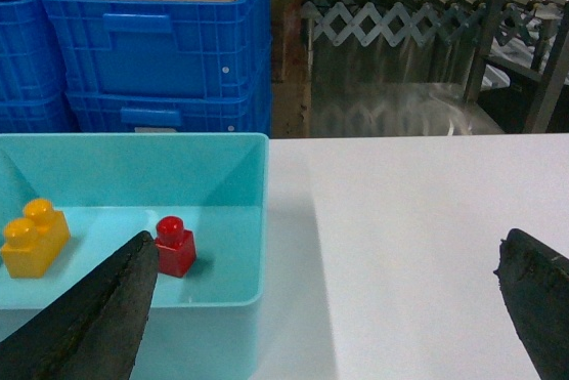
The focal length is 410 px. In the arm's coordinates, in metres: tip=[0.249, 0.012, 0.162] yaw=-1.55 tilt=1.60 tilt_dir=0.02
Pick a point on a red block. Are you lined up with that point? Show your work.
Red block: pixel (173, 246)
Spot straight below the gripper: below the image
Error right in the image ≈ -0.120 m
Error up in the image ≈ 0.218 m
Image right, in the arm's axes = (cos(yaw), sin(yaw)) = (cos(-1.55), sin(-1.55)) = (0.021, -1.000)
Image up, in the arm's axes = (-sin(yaw), cos(yaw)) = (1.000, 0.021)
Move = error right * image right + error up * image up = -0.120 * (0.021, -1.000) + 0.218 * (1.000, 0.021) = (0.215, 0.125) m
New position = tip + move = (0.249, 0.012) + (0.215, 0.125) = (0.464, 0.137) m
Length of the move = sqrt(0.215^2 + 0.125^2) = 0.249 m
Lined up (within 0.02 m)? 0.249 >= 0.02, so no
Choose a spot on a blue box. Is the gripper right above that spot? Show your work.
Blue box: pixel (250, 196)
Spot straight below the gripper: below the image
Error right in the image ≈ -0.057 m
Error up in the image ≈ 0.328 m
Image right, in the arm's axes = (cos(yaw), sin(yaw)) = (cos(-1.55), sin(-1.55)) = (0.021, -1.000)
Image up, in the arm's axes = (-sin(yaw), cos(yaw)) = (1.000, 0.021)
Move = error right * image right + error up * image up = -0.057 * (0.021, -1.000) + 0.328 * (1.000, 0.021) = (0.327, 0.064) m
New position = tip + move = (0.249, 0.012) + (0.327, 0.064) = (0.576, 0.076) m
Length of the move = sqrt(0.327^2 + 0.064^2) = 0.333 m
Lined up (within 0.02 m)? 0.333 >= 0.02, so no
